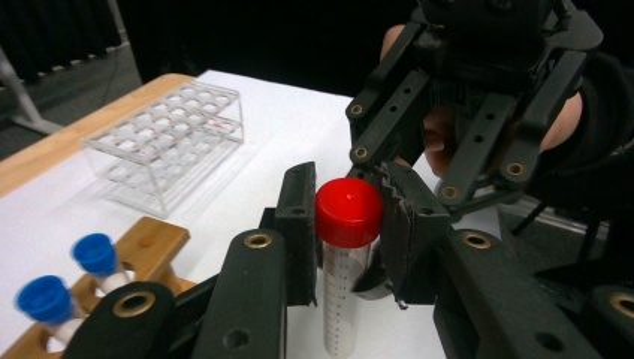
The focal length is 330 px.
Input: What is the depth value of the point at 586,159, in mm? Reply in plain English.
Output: Approximately 213 mm.
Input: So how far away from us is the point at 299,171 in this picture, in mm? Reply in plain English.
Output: The depth is 99 mm.
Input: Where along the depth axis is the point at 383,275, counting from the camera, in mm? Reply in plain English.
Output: Roughly 114 mm.
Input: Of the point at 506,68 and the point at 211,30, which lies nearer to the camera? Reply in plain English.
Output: The point at 506,68, I think.
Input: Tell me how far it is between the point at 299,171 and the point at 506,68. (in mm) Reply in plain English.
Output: Around 91 mm.
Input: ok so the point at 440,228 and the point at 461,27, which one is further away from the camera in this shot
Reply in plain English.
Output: The point at 461,27 is further.
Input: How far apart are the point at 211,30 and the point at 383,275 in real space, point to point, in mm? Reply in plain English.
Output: Around 1309 mm, point to point.
